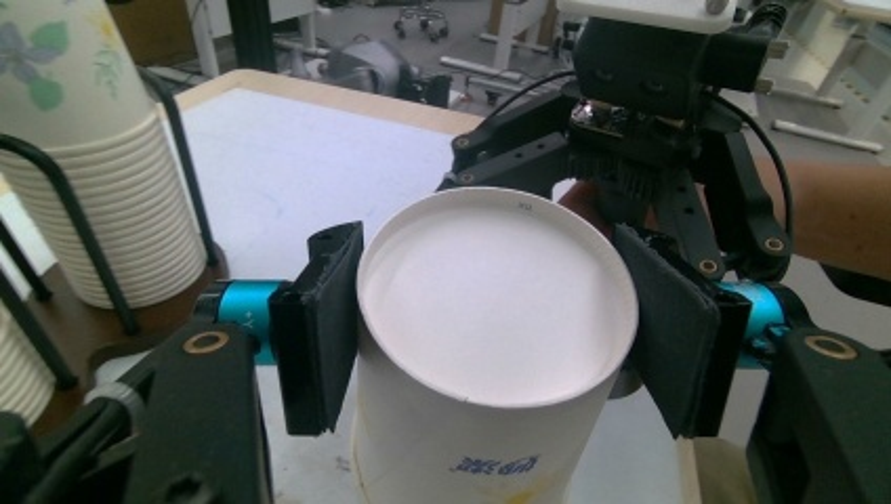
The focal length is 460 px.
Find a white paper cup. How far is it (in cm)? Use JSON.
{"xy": [499, 301], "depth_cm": 9.0}
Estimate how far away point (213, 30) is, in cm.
195.8
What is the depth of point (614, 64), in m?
0.156
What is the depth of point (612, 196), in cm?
20.1
